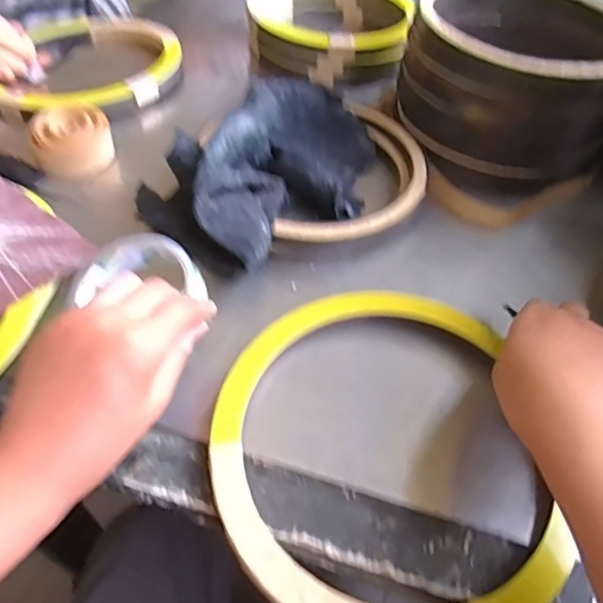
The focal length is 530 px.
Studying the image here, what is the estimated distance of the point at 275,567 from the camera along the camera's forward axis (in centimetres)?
28.9

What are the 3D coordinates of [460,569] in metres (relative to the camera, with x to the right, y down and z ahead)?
(0.090, 0.151, 0.306)

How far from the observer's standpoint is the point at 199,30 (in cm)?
132.9

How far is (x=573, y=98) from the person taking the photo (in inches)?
18.39

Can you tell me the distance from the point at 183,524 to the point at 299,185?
332 millimetres

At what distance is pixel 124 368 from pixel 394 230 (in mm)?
288

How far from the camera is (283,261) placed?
0.449 metres

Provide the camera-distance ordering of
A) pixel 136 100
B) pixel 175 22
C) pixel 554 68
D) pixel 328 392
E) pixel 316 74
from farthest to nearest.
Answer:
pixel 175 22, pixel 316 74, pixel 136 100, pixel 554 68, pixel 328 392

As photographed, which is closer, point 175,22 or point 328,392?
point 328,392

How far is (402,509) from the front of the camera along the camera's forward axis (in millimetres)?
329

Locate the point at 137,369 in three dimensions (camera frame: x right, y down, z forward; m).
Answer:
(-0.086, 0.036, 0.288)

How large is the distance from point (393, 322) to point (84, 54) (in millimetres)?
579

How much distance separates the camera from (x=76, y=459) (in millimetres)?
275

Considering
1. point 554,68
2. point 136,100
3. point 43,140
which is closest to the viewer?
point 554,68

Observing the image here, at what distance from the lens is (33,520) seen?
26.9 cm

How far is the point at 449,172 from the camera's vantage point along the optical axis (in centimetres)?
53.1

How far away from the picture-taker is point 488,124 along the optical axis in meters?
0.507

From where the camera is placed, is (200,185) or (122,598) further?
(122,598)

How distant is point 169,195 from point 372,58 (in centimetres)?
32.7

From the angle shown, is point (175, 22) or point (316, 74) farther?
point (175, 22)

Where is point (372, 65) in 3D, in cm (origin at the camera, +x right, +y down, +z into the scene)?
(8.7, -29.0, 63.5)

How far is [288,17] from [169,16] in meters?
0.720

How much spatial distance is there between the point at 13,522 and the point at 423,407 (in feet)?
0.815
